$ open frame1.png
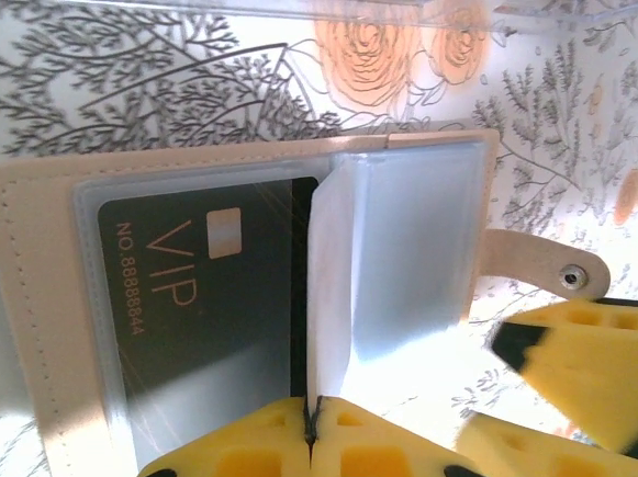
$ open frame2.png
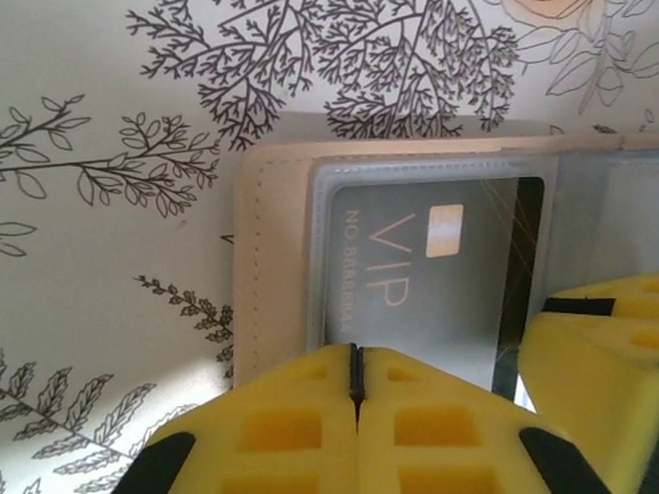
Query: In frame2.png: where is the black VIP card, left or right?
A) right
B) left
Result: A
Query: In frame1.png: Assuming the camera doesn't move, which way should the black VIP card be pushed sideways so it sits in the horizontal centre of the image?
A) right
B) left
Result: A
